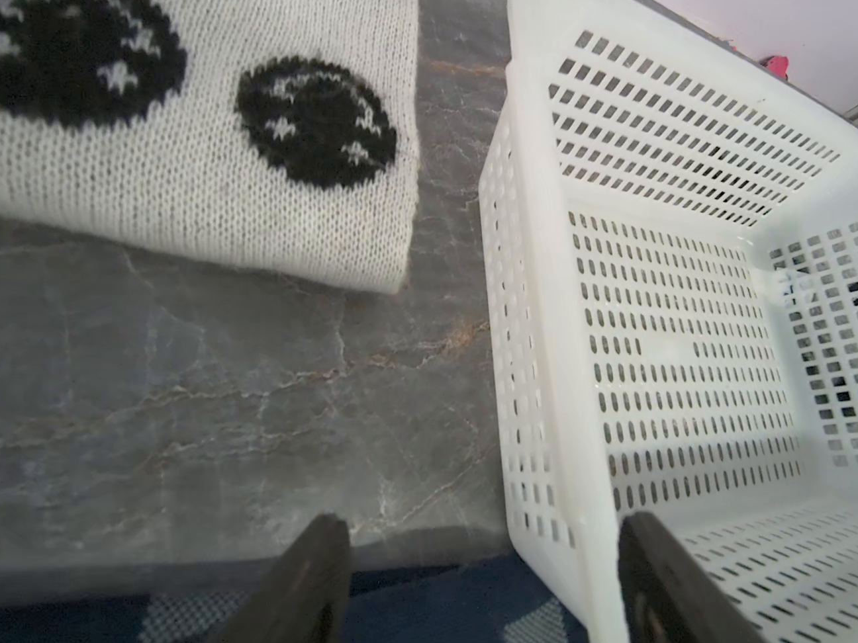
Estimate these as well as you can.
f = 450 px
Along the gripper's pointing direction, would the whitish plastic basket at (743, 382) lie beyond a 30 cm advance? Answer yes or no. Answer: No
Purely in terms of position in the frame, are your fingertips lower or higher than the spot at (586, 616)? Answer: Higher
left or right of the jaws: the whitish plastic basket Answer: right
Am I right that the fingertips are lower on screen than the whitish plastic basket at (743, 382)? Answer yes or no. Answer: Yes
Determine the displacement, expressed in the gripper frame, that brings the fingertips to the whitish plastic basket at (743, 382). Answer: 19.0 cm right, 11.2 cm down, 18.8 cm forward
